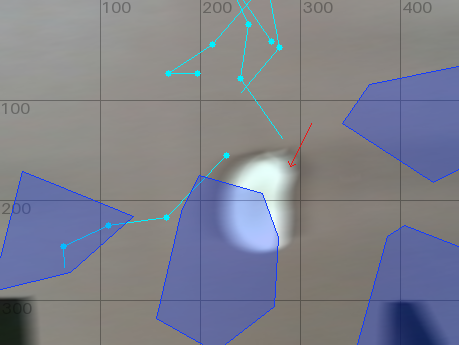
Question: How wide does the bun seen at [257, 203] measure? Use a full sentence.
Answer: A grasp on the bun seen at [257, 203] requires a jaw opening of about 4.2 cm.

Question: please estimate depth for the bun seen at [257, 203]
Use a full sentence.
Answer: Measured from the camera, the bun seen at [257, 203] is 41.7 cm away.

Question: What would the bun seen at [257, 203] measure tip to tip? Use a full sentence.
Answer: The span of the bun seen at [257, 203] along its longest direction is 6.8 cm.

